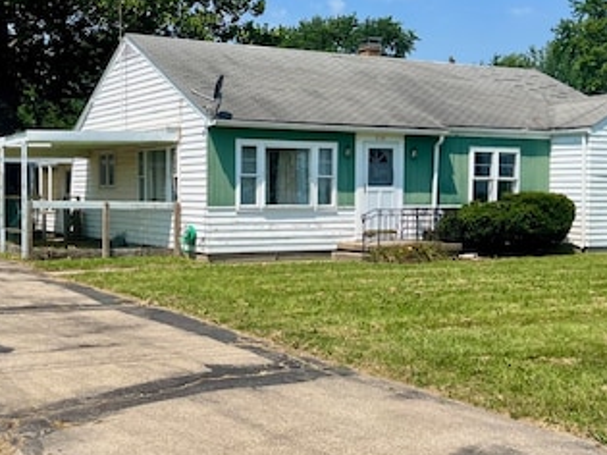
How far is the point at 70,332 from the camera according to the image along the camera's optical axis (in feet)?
30.4

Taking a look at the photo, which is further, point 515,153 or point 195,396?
point 515,153

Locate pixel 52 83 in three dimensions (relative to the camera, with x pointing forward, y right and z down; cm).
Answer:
(3187, -928, -532)

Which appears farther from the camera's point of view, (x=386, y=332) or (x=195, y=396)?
(x=386, y=332)

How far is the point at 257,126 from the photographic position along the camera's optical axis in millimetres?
17642

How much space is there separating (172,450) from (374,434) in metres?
1.35

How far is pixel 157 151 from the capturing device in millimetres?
19891

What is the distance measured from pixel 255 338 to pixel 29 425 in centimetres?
366

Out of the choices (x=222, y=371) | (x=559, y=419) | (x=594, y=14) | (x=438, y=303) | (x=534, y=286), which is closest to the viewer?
(x=559, y=419)

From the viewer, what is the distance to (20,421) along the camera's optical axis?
579 cm

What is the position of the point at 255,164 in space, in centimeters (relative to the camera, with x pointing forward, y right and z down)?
(1806, -100, -129)

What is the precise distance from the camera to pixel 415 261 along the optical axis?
17.8m

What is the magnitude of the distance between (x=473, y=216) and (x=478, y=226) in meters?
0.24

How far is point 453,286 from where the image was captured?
44.8ft

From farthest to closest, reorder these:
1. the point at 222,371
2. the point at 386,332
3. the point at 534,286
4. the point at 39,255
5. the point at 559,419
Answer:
the point at 39,255
the point at 534,286
the point at 386,332
the point at 222,371
the point at 559,419

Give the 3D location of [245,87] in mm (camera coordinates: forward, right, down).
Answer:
(19263, -1284, -3074)

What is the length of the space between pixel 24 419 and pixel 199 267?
10507 mm

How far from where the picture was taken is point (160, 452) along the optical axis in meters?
5.23

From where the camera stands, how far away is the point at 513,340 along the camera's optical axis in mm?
9240

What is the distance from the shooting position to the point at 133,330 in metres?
9.47

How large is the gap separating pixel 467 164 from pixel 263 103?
5.27 m

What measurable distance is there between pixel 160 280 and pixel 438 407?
8122mm
